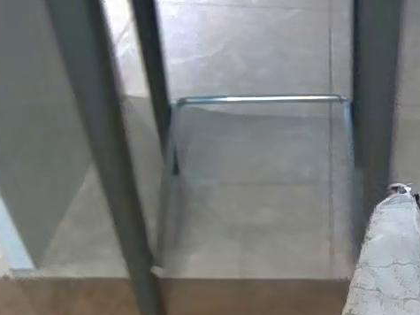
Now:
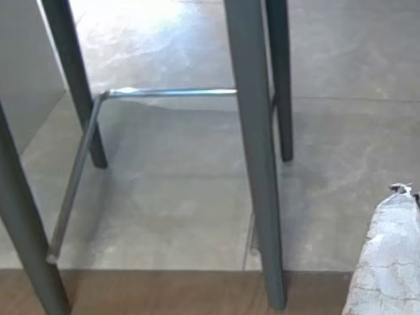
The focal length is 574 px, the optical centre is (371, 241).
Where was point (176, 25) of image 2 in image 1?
[225, 29]
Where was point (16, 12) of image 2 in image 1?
hidden
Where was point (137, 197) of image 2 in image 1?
[215, 205]
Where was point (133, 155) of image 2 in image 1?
[205, 161]
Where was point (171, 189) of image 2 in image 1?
[247, 196]
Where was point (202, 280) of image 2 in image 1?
[292, 289]
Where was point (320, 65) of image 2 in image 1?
hidden
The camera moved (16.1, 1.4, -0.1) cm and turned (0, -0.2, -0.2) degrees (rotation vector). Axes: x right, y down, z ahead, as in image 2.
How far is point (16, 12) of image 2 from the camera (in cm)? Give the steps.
Same point in image 1: hidden, so can't triangulate
Estimated depth ≈ 120.2 cm
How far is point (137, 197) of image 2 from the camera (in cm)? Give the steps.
Same point in image 1: (215, 205)
Lens distortion: small
Without the rotation = (215, 205) rotated by (0, 0.2, 0.2) degrees = (217, 204)
Shift in x = 217 - 137 = 80 px
Pixels from centre = 217 - 371 = -154 px
Depth = (focal length * move right - pixels from centre * move ahead) / shift = (574 * 16.1 - (-154) * (-0.1)) / 80 = (9241.4 - 15.4) / 80 = 9226 / 80 = 115.3 cm
